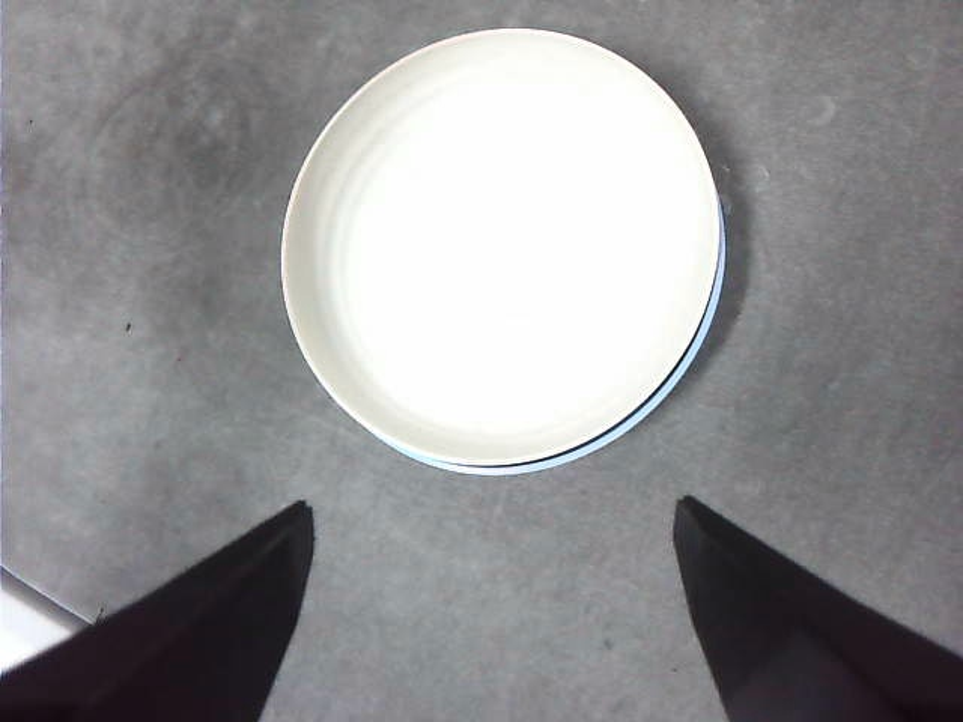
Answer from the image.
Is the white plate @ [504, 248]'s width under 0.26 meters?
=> yep
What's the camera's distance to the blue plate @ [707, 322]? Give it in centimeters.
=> 28.9
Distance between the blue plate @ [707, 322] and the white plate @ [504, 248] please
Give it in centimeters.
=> 10.8
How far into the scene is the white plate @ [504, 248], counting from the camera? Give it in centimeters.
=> 34.1
